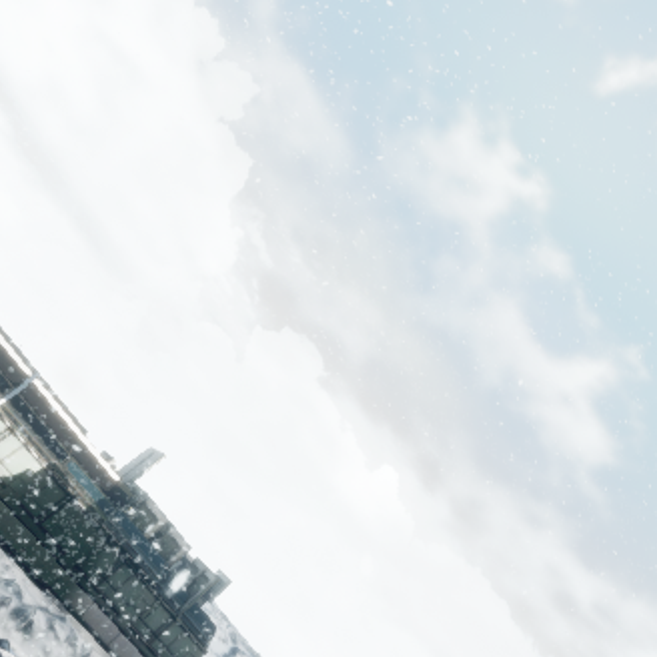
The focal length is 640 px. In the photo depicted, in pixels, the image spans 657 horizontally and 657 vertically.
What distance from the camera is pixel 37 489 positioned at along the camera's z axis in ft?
94.6

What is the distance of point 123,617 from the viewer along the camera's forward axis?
98.5ft

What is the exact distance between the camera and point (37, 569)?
2877cm

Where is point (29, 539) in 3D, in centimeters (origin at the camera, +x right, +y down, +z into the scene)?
(-1134, 834, 2869)

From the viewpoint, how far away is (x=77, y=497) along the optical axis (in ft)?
97.6

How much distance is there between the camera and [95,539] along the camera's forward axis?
29.6 meters

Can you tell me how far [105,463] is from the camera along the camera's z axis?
32.9m

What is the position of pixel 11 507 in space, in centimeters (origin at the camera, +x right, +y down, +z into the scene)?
(-1190, 698, 2846)

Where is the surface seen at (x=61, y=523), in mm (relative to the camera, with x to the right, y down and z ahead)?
(-10344, 7904, 29146)

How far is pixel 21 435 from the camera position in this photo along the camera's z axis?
28.9 meters

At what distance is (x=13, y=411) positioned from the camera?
2913 cm

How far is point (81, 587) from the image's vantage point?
2940 centimetres
